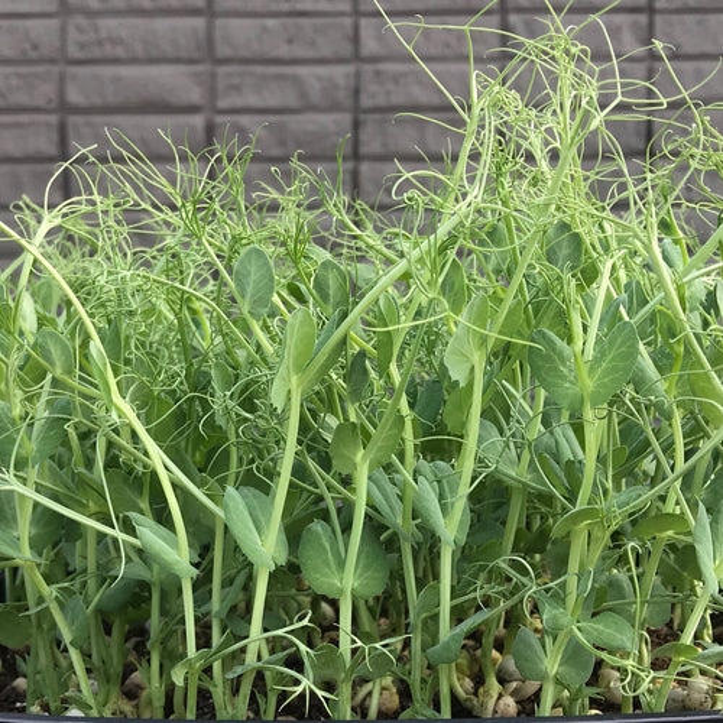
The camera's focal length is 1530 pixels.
- What's your best estimate of how long the brick @ (x=592, y=32) is?
[A] 21.5 cm
[B] 7.1 cm
[C] 37.3 cm
[D] 12.4 cm
- A
- Camera distance of the brick @ (x=592, y=32)?
[A] 78.5 cm
[B] 238.5 cm
[C] 136.9 cm
[D] 45.1 cm
- B
- Can you estimate how long the green leaf @ (x=294, y=354) is?
[A] 21.8 cm
[B] 6.2 cm
[C] 3.3 cm
[D] 11.6 cm
- C
